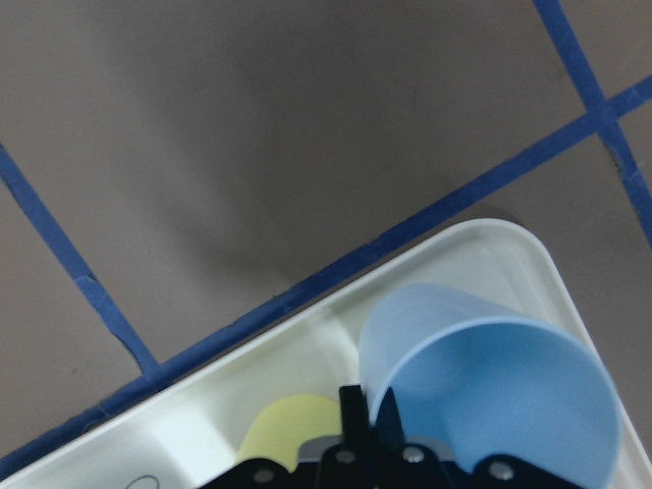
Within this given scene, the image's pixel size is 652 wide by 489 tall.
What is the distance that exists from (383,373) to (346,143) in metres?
0.11

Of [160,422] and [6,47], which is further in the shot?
[160,422]

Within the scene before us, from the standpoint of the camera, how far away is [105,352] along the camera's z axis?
8.76 inches

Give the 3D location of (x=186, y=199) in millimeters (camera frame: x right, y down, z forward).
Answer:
(-64, -21, 212)

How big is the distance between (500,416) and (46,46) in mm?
241

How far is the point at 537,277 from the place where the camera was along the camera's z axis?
220 mm

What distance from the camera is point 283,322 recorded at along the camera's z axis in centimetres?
22.0

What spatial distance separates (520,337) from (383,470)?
0.10m

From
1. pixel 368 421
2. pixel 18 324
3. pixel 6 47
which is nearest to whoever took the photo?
pixel 368 421

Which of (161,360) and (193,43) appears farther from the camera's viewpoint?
(161,360)

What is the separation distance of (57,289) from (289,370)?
0.11 m

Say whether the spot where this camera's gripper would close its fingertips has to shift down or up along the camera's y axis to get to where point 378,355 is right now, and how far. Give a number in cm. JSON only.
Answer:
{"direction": "up", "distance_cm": 2.0}

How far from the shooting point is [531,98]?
21.1cm

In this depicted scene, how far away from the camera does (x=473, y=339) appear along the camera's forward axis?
21.2 cm

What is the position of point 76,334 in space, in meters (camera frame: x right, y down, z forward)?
(-0.118, 0.041, 0.220)

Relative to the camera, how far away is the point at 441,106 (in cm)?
21.0

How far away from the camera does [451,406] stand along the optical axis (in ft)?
0.68

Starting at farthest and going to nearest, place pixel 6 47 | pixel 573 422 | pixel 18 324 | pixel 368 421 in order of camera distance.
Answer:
pixel 18 324, pixel 6 47, pixel 573 422, pixel 368 421

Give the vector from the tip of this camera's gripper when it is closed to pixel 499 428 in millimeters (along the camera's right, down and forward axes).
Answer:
(55, 14, 25)

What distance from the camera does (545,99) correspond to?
0.21 meters

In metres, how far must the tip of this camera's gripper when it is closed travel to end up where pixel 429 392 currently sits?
0.07

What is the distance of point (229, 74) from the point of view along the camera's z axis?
20.3cm

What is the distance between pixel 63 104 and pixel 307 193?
11.1 centimetres

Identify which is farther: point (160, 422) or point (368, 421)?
point (160, 422)

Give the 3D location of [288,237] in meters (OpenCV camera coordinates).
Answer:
(-0.018, -0.004, 0.217)

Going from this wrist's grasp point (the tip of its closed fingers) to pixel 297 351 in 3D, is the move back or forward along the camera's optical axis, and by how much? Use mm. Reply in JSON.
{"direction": "forward", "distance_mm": 63}

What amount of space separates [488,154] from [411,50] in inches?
2.27
